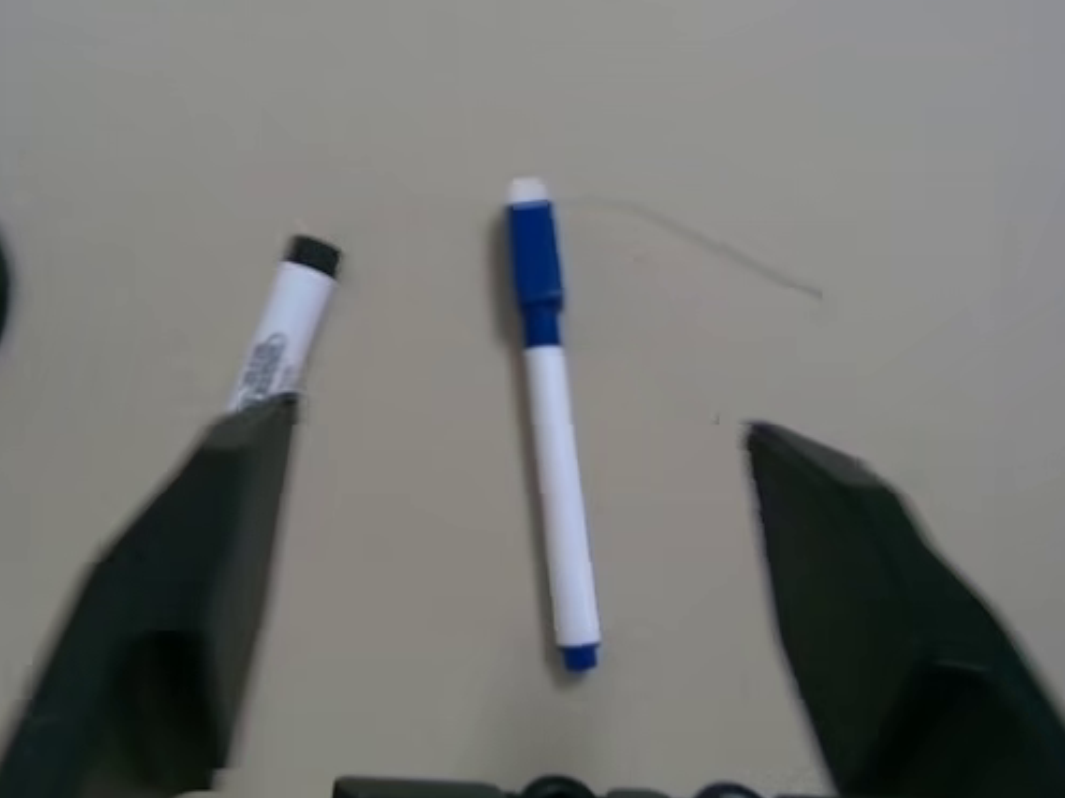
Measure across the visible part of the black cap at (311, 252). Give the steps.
True span ~ 1.3 cm
Endpoints: (288, 244), (338, 263)
Span in pixels = sqrt((338 - 288)**2 + (263 - 244)**2) = 53 px
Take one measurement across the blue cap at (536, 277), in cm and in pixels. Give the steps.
True span ~ 4.1 cm
Endpoints: (527, 182), (543, 344)
Span in pixels = sqrt((543 - 527)**2 + (344 - 182)**2) = 163 px
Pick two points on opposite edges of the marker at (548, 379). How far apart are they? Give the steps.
True span ~ 11.7 cm
Endpoints: (526, 178), (581, 670)
Span in pixels = sqrt((581 - 526)**2 + (670 - 178)**2) = 495 px
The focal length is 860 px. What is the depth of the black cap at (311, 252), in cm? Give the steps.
Distance from the camera = focal length * true span / span in pixels = 860 * 1.3 / 53 = 21.1 cm
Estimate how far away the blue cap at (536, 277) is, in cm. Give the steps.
Distance from the camera = focal length * true span / span in pixels = 860 * 4.1 / 163 = 21.6 cm
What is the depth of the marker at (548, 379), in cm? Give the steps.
Distance from the camera = focal length * true span / span in pixels = 860 * 11.7 / 495 = 20.3 cm
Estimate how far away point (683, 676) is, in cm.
18.6
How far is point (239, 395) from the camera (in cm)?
20.5
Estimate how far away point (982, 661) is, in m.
0.079
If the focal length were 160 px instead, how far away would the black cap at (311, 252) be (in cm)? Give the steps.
Distance from the camera = focal length * true span / span in pixels = 160 * 1.3 / 53 = 3.9 cm
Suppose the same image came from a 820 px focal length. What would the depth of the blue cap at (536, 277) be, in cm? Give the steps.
Distance from the camera = focal length * true span / span in pixels = 820 * 4.1 / 163 = 20.6 cm
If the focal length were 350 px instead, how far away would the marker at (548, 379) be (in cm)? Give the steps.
Distance from the camera = focal length * true span / span in pixels = 350 * 11.7 / 495 = 8.3 cm
